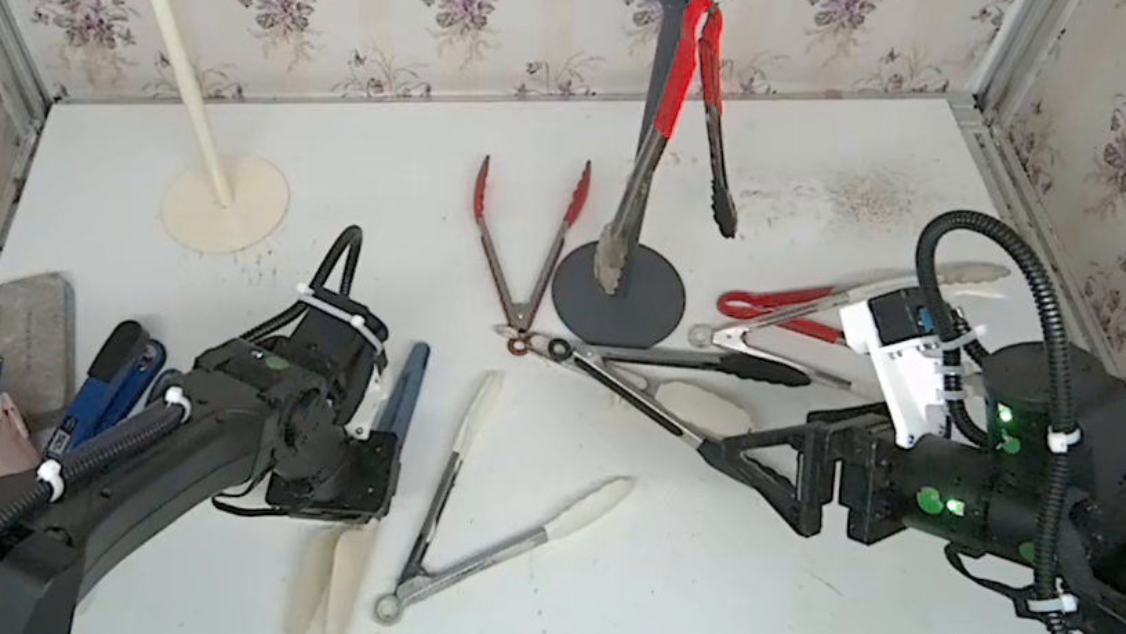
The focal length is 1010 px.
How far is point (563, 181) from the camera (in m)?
1.145
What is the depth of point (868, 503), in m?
0.583
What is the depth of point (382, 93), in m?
1.262
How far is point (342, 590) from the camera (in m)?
0.823
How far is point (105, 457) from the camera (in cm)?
52.1
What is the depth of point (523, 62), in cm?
123.9
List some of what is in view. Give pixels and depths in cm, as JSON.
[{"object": "grey whiteboard eraser", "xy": [32, 318], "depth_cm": 99.6}, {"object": "cream tipped steel tongs", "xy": [416, 579], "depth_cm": 84.5}, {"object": "red tipped steel tongs", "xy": [518, 311], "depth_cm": 102.5}, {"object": "cream utensil rack stand", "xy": [215, 202], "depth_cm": 112.1}]
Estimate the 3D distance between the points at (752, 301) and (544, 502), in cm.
31.5
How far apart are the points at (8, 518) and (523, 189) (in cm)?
74.1
